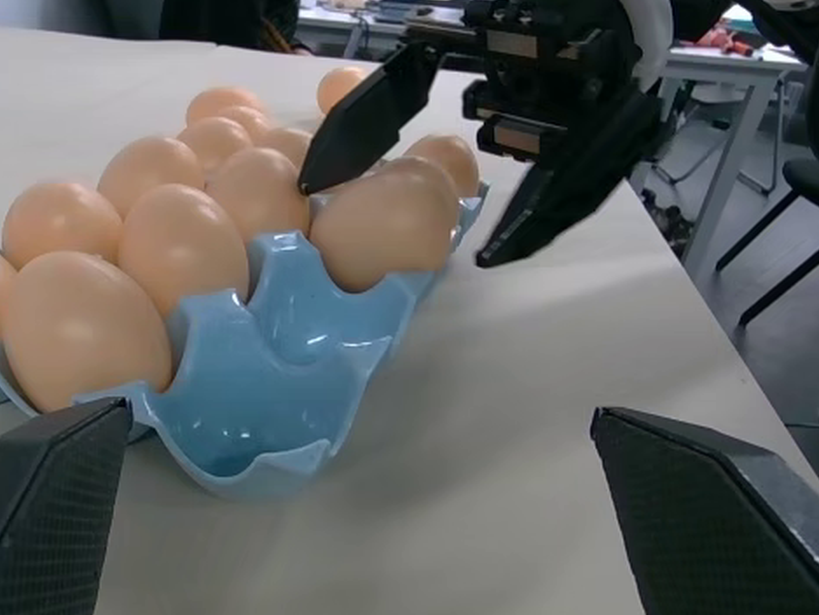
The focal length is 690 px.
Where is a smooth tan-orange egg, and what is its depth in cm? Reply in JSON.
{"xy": [182, 247], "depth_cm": 18.5}
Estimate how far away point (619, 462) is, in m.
0.097
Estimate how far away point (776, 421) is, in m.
0.220
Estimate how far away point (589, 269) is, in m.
0.310
